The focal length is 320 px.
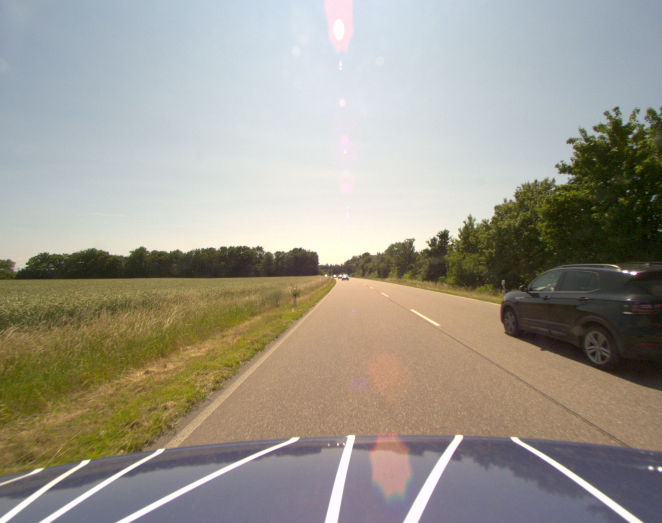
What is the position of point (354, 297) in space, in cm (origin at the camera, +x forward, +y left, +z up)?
(2194, -176, -251)

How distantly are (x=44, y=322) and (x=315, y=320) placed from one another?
7496 millimetres

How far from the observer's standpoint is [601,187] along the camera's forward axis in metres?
11.7

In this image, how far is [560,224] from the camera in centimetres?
1284

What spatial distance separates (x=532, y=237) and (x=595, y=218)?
8.92 meters

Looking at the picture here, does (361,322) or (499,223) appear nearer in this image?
(361,322)

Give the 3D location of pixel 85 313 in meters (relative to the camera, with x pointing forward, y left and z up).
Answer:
(9.70, 7.08, -1.54)

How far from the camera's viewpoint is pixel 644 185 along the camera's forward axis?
9.89m

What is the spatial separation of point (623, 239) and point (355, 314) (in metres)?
9.85

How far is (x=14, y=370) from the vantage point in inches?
184

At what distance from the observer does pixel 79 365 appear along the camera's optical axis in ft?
20.2

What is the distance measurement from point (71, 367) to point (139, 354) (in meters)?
1.03

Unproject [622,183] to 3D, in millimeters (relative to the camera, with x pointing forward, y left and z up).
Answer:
(10840, -10498, 2781)

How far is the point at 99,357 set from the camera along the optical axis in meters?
6.93

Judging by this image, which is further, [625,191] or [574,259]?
[574,259]

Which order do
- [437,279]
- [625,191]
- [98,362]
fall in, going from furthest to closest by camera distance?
[437,279] > [625,191] > [98,362]

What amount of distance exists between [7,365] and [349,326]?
24.2 feet

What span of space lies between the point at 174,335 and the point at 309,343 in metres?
3.43

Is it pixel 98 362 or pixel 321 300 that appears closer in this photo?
pixel 98 362

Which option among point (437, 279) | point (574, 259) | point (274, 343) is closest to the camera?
point (274, 343)

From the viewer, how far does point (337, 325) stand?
10403 millimetres

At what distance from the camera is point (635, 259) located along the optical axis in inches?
410

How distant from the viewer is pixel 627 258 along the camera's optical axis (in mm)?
10753
